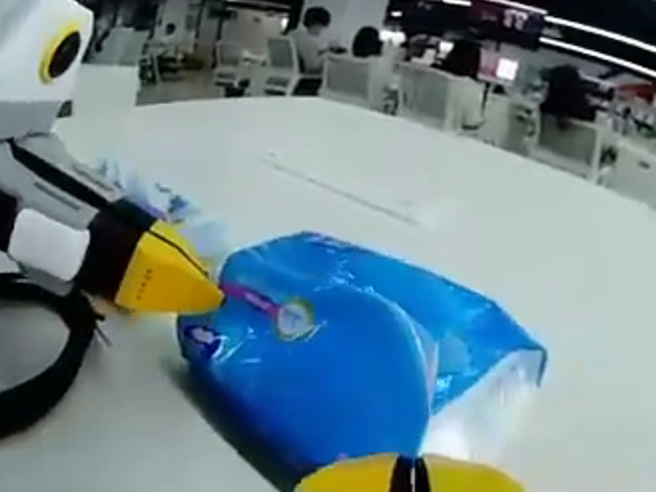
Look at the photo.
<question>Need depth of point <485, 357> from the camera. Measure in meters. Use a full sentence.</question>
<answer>The range from the camera to point <485, 357> is 0.14 meters.</answer>
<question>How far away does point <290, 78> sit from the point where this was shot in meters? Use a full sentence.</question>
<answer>The z-distance from the camera to point <290, 78> is 3.73 meters.</answer>
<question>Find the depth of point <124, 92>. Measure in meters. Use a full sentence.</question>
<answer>The depth at point <124, 92> is 2.06 meters.</answer>
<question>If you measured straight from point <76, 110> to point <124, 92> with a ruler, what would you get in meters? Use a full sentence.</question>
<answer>The actual distance between point <76, 110> and point <124, 92> is close to 0.30 meters.</answer>
